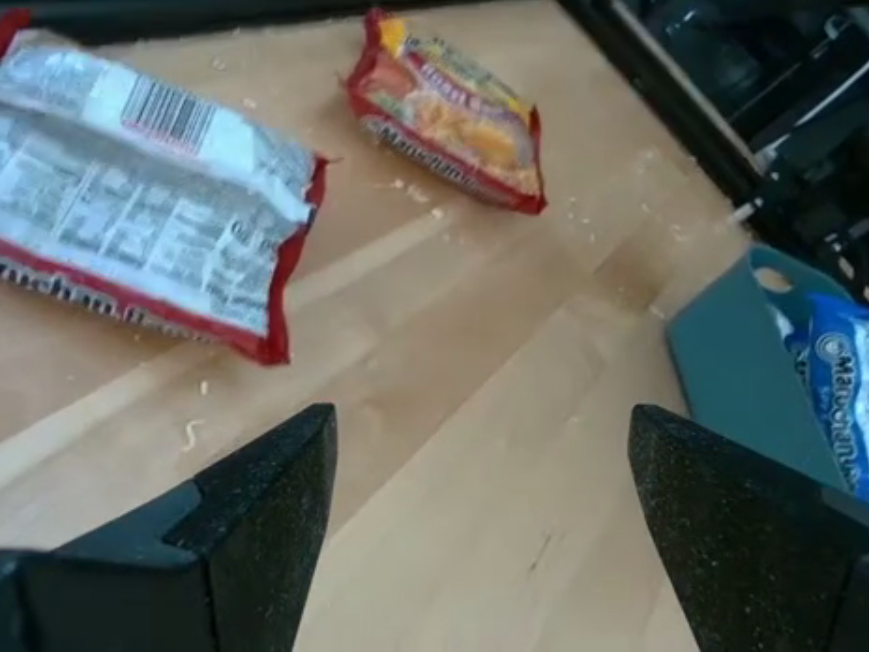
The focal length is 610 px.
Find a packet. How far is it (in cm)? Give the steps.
Location: (433, 105)
Endpoints: (359, 59), (538, 165)
Size in the image = √((538 − 359)² + (165 − 59)²) = 208 px
Actual size ≈ 12.9 cm
Depth = focal length × actual size / size in the image = 610 × 12.9 / 208 = 37.8 cm
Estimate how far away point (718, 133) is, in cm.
67.0
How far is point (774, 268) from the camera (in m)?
0.417
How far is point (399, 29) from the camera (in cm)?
38.5
